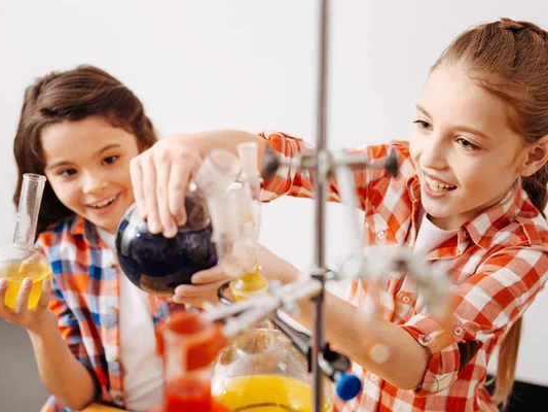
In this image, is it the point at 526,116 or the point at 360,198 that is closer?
the point at 526,116

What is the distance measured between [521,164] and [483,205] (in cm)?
9

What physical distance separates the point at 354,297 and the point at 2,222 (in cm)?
195

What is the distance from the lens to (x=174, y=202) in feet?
1.60

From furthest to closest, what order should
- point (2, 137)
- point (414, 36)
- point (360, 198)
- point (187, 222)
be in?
point (2, 137) > point (414, 36) > point (360, 198) > point (187, 222)

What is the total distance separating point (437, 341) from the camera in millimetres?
714

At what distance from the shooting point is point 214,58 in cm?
190

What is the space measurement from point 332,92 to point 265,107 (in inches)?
9.1

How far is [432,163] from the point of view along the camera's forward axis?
80cm

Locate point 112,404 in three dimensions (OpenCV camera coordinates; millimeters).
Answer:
(-289, 355, 1059)

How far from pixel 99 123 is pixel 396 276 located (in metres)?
0.60

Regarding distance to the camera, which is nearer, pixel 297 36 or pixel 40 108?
pixel 40 108

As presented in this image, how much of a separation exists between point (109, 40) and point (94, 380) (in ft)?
4.33

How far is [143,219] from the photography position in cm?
51

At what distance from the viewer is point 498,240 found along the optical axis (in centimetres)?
87

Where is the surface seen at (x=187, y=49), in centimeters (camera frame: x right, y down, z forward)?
(-28, -51, 193)

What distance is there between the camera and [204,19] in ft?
6.19

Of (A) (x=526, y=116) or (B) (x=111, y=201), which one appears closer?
(A) (x=526, y=116)

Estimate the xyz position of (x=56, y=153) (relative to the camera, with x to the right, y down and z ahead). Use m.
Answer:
(-0.40, -0.09, 1.08)

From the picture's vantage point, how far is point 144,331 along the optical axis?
3.68 feet

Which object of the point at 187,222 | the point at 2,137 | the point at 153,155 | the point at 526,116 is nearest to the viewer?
the point at 187,222

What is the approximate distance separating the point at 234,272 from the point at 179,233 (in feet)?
0.27

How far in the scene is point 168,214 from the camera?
486mm
